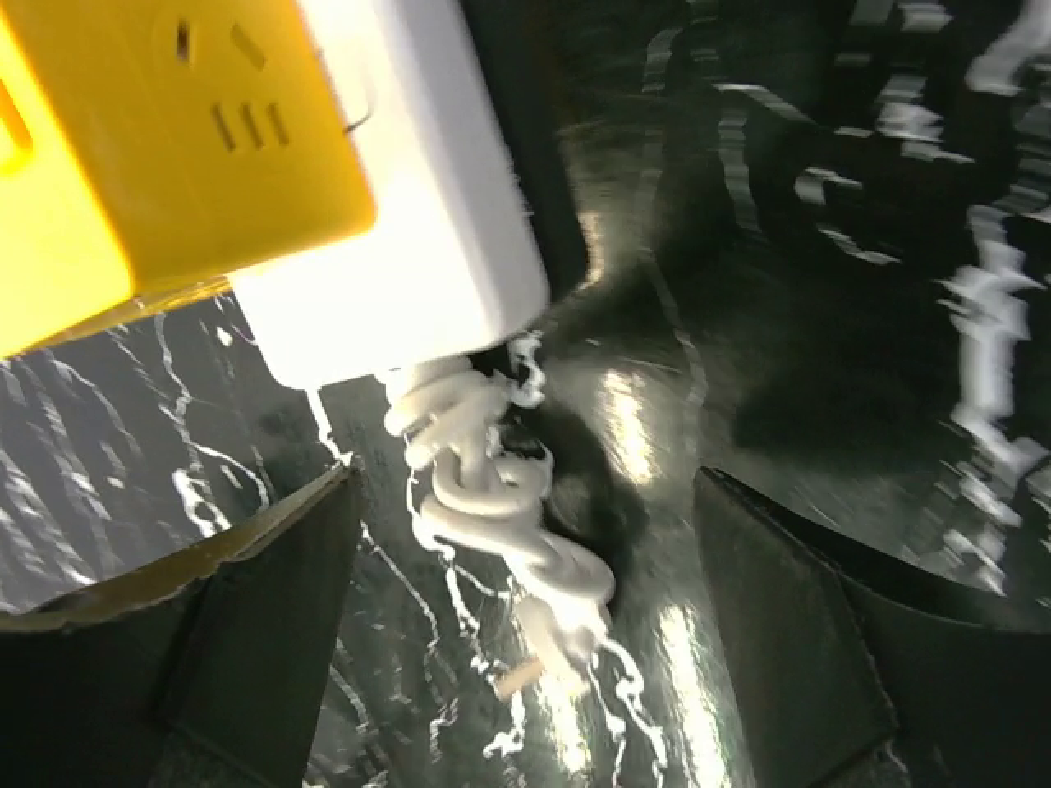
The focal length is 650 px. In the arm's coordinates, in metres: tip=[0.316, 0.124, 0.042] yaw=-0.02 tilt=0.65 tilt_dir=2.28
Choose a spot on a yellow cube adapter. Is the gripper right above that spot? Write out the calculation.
Yellow cube adapter: pixel (176, 155)
Spot straight below the gripper: (579, 429)
Error right in the picture ≈ -0.034 m
Error up in the picture ≈ 0.072 m
Picture right, in the arm's axes = (cos(yaw), sin(yaw)) = (cos(-0.02), sin(-0.02)) = (1.000, -0.020)
Picture up, in the arm's axes = (-sin(yaw), cos(yaw)) = (0.020, 1.000)
Move = error right × picture right + error up × picture up = -0.034 × (1.000, -0.020) + 0.072 × (0.020, 1.000) = (-0.033, 0.073) m
New position = tip + move = (0.316, 0.124) + (-0.033, 0.073) = (0.283, 0.197) m
Length of the move = √((-0.033)² + 0.073²) = 0.080 m
Lined up (within 0.02 m)? 0.080 ≥ 0.02, so no
